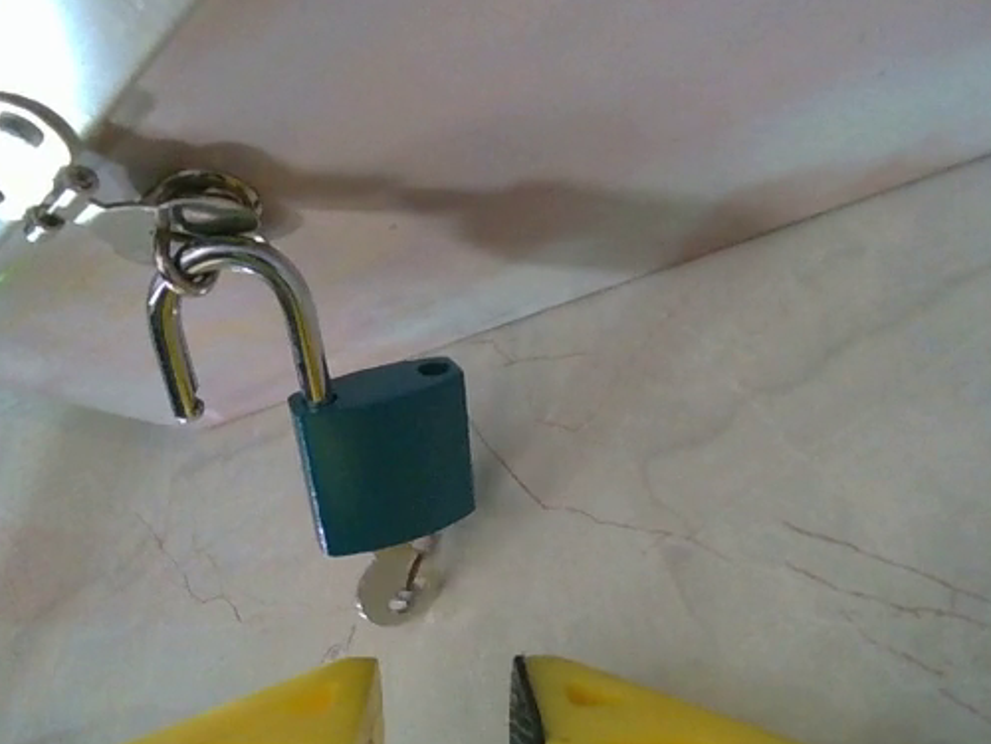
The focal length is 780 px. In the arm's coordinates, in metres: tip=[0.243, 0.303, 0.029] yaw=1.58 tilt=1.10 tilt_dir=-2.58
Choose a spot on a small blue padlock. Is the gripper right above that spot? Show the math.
Small blue padlock: pixel (381, 431)
Spot straight below the gripper: (558, 701)
Offset right in the picture ≈ -0.006 m
Offset up in the picture ≈ 0.034 m
Picture right, in the arm's axes = (cos(yaw), sin(yaw)) = (cos(1.58), sin(1.58)) = (-0.009, 1.000)
Picture up, in the arm's axes = (-sin(yaw), cos(yaw)) = (-1.000, -0.009)
Move = offset right × picture right + offset up × picture up = -0.006 × (-0.009, 1.000) + 0.034 × (-1.000, -0.009) = (-0.034, -0.006) m
New position = tip + move = (0.243, 0.303) + (-0.034, -0.006) = (0.209, 0.297) m
Length of the move = √((-0.034)² + (-0.006)²) = 0.035 m
Lined up (within 0.02 m)? 0.035 ≥ 0.02, so no
